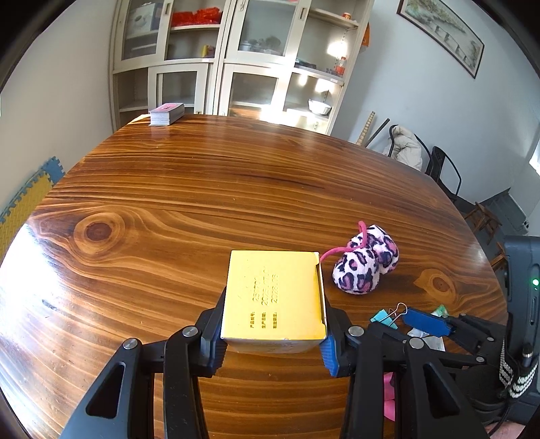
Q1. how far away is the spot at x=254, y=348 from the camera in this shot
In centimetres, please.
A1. 8.9 centimetres.

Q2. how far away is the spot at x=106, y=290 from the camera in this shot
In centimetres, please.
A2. 14.0 centimetres.

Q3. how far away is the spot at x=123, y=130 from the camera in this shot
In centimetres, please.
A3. 35.8 centimetres.

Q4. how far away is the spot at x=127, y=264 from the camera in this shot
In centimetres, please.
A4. 16.2 centimetres.

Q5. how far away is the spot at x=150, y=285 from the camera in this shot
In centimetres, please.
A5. 15.6 centimetres.

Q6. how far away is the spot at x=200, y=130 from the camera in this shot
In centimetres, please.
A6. 38.6 centimetres.

